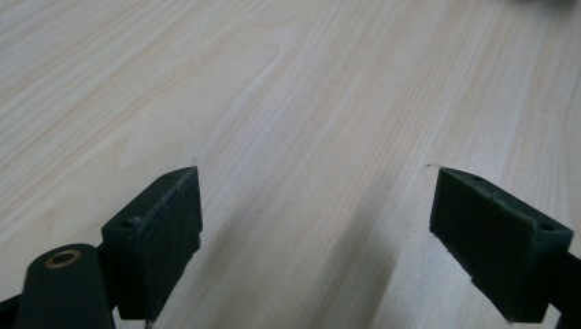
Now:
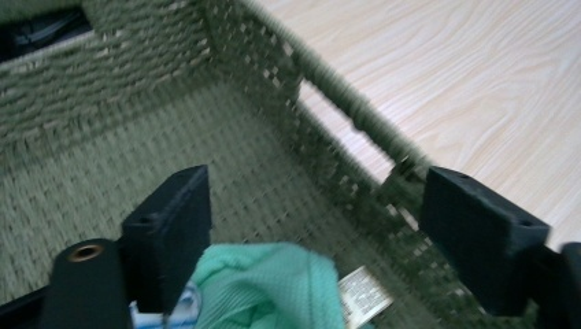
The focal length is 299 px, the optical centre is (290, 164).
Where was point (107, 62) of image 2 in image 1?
out of view
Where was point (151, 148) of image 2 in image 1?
out of view
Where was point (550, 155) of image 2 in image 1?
[359, 114]
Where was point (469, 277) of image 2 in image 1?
on the gripper
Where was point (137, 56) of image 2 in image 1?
out of view
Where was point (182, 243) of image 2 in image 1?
on the gripper
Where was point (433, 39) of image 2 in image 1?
out of view
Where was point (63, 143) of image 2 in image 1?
out of view
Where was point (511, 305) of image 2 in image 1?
on the gripper
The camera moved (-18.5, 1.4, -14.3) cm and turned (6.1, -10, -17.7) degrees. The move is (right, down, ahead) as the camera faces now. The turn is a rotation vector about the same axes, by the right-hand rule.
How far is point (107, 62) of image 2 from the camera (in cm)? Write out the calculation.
In image 1: out of view, so can't triangulate
Estimated depth ≈ 25.9 cm
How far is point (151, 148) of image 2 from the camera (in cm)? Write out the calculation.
In image 1: out of view, so can't triangulate
Estimated depth ≈ 26.4 cm
